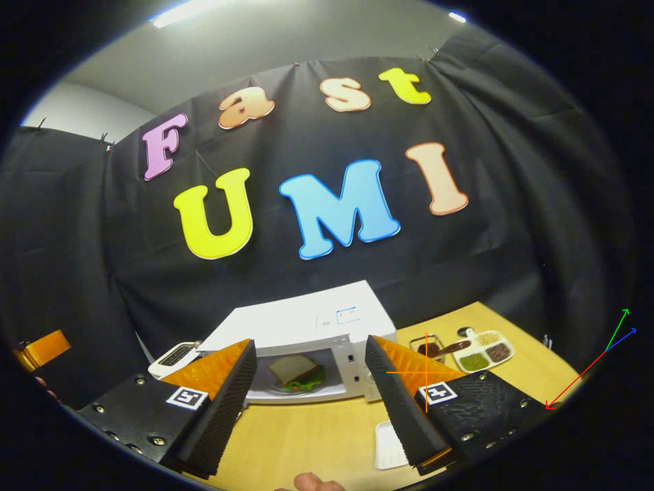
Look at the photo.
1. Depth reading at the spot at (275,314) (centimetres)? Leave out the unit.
51.9
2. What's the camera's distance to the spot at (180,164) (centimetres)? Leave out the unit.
66.8
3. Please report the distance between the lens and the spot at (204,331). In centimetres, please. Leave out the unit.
69.2
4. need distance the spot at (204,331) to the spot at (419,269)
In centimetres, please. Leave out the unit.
85.1
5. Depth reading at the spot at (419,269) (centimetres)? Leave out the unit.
71.7
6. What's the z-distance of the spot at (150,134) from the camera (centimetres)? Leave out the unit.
63.2
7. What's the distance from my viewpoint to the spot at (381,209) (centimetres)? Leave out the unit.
72.0
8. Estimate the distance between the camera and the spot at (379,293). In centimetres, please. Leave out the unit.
72.1
